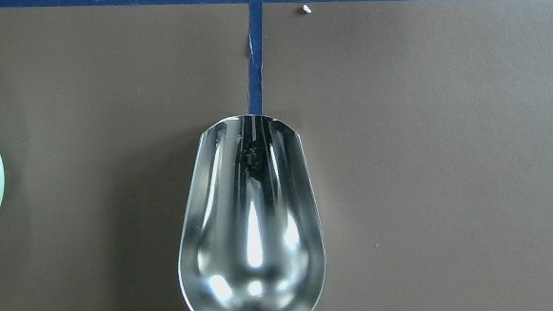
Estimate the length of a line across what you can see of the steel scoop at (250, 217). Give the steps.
Physical span ~ 9.1 cm
Edges: (185, 217), (318, 217)
Span in pixels = 318 - 185 = 133 px
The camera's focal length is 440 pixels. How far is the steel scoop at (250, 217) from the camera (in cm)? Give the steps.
Depth = focal length * physical span / span in pixels = 440 * 9.1 / 133 = 30.1 cm
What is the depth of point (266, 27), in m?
0.329
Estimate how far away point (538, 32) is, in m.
0.316
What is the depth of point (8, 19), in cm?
34.3
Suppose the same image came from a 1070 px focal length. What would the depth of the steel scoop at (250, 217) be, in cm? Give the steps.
Depth = focal length * physical span / span in pixels = 1070 * 9.1 / 133 = 73.2 cm
